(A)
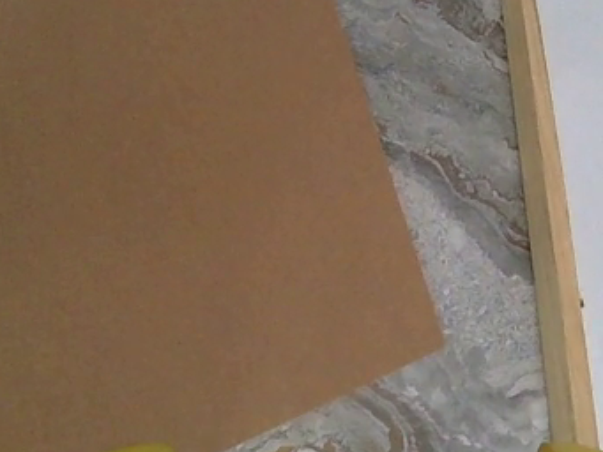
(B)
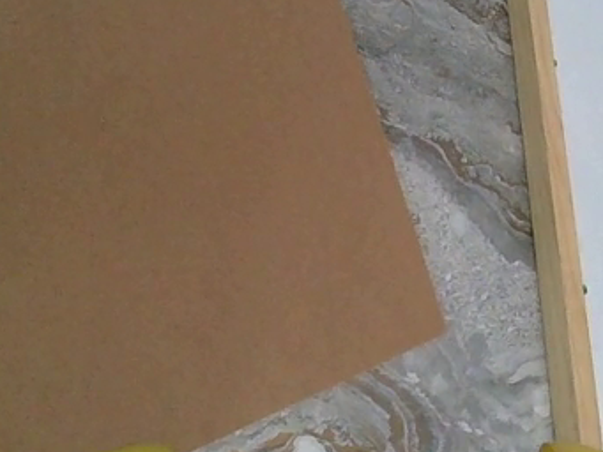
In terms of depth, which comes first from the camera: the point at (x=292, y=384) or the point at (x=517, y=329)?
It's the point at (x=292, y=384).

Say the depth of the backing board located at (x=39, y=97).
22.0 centimetres.

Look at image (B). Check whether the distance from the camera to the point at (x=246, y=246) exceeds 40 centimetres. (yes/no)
No.

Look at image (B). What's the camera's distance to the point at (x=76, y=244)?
The depth is 21.6 centimetres.

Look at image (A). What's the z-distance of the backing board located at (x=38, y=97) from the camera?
I'd say 22.4 centimetres.

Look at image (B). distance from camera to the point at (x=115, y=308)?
Roughly 21.8 centimetres.

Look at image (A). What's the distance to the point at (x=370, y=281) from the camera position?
Roughly 27.8 centimetres from the viewpoint.

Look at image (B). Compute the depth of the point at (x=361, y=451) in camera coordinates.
Somewhere near 25.4 centimetres.

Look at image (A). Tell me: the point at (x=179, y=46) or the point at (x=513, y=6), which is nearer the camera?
The point at (x=179, y=46) is closer to the camera.

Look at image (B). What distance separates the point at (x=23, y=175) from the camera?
Somewhere near 21.2 centimetres.

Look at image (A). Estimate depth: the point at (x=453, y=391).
28.8 centimetres from the camera.

